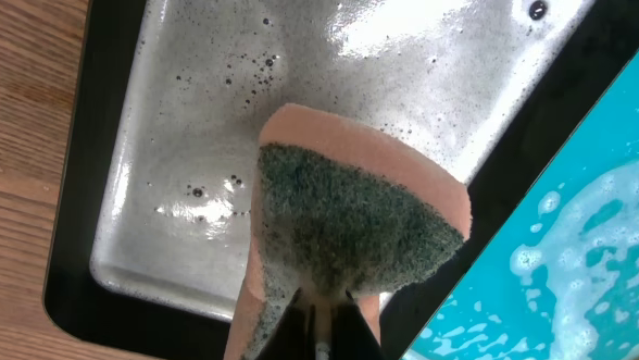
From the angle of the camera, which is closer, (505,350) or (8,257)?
(8,257)

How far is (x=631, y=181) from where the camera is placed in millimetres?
197

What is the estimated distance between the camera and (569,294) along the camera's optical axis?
23.4 centimetres

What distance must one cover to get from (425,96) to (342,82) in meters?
0.040

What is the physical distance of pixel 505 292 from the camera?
23.1 centimetres

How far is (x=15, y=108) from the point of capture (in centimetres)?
17.1

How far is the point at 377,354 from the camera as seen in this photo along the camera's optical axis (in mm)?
61

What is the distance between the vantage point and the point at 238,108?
167mm

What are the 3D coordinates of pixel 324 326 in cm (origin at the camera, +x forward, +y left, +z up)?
(7.6, -0.1, -3.2)

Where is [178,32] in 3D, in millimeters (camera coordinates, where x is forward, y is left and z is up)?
(151, 60, 63)

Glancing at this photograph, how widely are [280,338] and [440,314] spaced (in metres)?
0.203

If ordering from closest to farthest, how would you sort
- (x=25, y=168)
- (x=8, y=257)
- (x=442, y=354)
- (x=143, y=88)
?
(x=143, y=88)
(x=25, y=168)
(x=8, y=257)
(x=442, y=354)

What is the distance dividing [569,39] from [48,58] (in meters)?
0.238

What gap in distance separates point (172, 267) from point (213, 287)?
0.027 meters

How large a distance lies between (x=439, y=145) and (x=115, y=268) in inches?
7.56

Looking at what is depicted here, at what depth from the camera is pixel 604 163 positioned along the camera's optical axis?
0.192 metres

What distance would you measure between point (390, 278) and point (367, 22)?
11.0cm

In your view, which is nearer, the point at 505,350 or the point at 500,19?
the point at 500,19

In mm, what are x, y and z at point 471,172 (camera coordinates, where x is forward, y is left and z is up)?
(185, -80, 4)

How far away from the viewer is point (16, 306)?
22.3 cm

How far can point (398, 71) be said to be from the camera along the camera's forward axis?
162 millimetres

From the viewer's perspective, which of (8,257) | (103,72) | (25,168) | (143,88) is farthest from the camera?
(8,257)

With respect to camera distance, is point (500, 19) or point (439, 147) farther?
point (439, 147)
